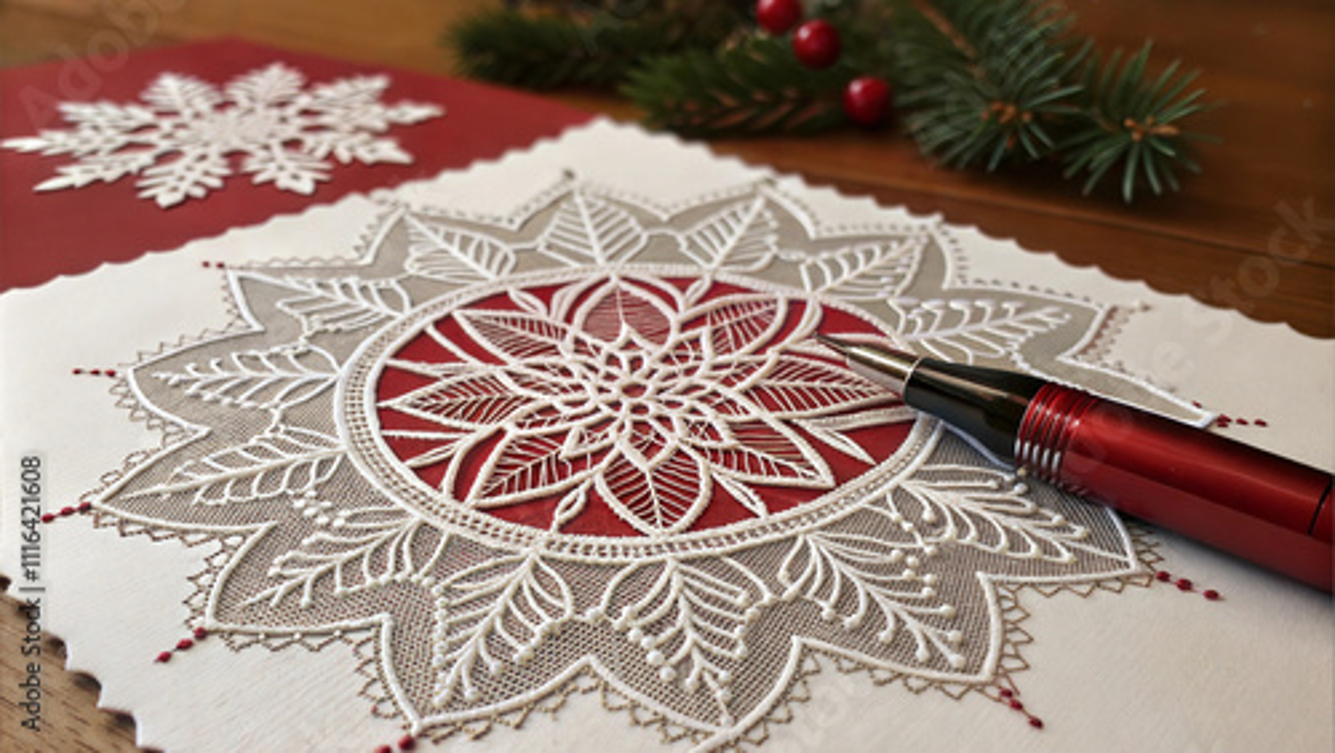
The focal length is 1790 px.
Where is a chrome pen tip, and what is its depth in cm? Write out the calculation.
Pixel: (874, 361)
Edge pixels: (818, 337), (909, 375)
Size in pixels = √((909 - 818)² + (375 - 337)²) = 99 px
Physical size ≈ 1.4 cm
Depth = focal length × physical size / size in pixels = 1790 × 1.4 / 99 = 25.3 cm
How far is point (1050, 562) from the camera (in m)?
0.231
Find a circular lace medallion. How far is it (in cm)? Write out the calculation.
Pixel: (618, 409)
Edge pixels: (345, 409), (906, 415)
Size in pixels = √((906 - 345)² + (415 - 409)²) = 561 px
Physical size ≈ 8.1 cm
Depth = focal length × physical size / size in pixels = 1790 × 8.1 / 561 = 25.8 cm
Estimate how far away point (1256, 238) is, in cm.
31.4
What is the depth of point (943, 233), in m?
0.312
